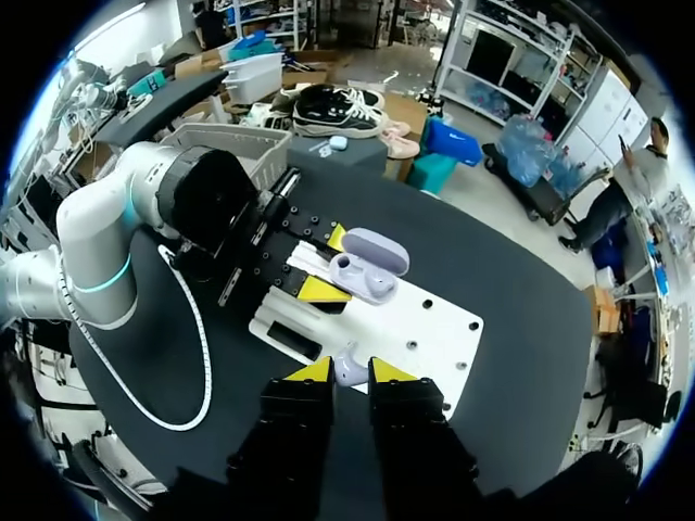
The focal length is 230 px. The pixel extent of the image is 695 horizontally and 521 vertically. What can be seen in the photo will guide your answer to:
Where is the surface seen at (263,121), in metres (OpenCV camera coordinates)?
(-0.323, -0.551, 0.653)

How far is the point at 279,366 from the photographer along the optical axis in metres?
0.265

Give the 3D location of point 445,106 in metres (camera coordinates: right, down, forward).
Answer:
(1.127, -2.002, 2.062)

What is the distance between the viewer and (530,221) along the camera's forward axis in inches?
56.77

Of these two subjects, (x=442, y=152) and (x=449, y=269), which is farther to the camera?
(x=442, y=152)

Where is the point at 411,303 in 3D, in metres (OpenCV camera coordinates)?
(0.080, 0.042, 0.303)

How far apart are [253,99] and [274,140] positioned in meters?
1.373

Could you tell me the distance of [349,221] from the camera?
356 mm

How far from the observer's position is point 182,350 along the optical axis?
256 mm

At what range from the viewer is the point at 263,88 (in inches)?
44.78

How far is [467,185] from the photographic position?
149.8 centimetres

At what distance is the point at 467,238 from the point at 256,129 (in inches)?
17.02

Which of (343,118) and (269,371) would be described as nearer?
(269,371)

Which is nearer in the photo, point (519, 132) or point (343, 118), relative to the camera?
point (343, 118)

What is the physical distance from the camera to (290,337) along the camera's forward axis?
0.252 metres

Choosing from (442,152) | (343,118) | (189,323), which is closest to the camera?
(189,323)

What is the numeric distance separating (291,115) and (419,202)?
0.629m

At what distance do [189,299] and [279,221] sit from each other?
0.202 metres

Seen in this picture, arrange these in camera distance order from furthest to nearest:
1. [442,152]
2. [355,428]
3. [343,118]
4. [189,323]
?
[442,152] > [343,118] > [189,323] > [355,428]

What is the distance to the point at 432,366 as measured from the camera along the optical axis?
271 millimetres

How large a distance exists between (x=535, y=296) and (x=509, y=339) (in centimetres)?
11.7

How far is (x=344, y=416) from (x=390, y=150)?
814 millimetres

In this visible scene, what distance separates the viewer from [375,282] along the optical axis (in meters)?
0.149
